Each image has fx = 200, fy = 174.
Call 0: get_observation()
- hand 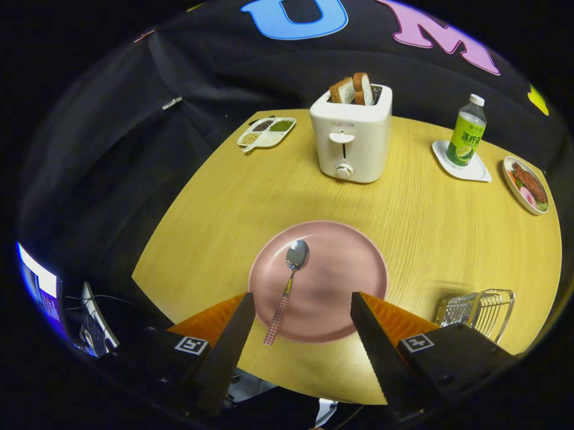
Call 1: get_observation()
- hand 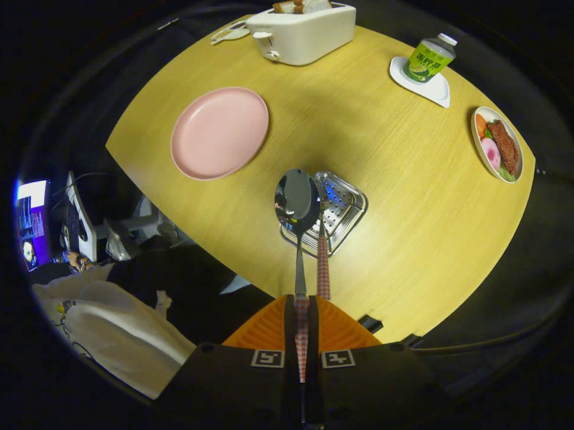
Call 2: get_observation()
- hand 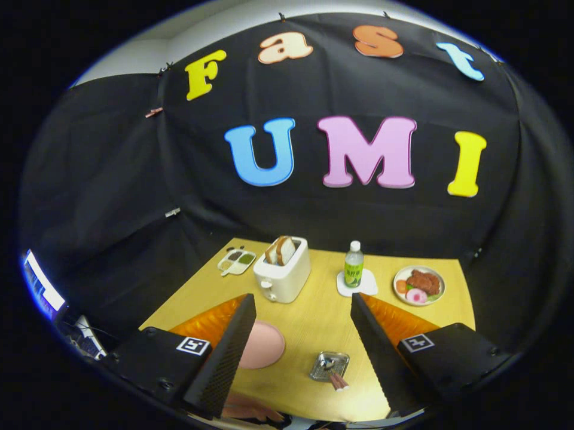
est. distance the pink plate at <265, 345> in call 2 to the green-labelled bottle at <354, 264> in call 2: 15.4 inches.
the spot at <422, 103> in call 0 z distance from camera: 16.0 inches.
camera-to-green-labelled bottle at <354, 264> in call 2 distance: 21.7 inches.
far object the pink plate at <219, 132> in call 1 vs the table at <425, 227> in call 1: The pink plate.
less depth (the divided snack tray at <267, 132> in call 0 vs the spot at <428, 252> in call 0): The spot at <428, 252> in call 0.
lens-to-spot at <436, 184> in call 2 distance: 22.8 inches.
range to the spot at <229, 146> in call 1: 12.6 inches.
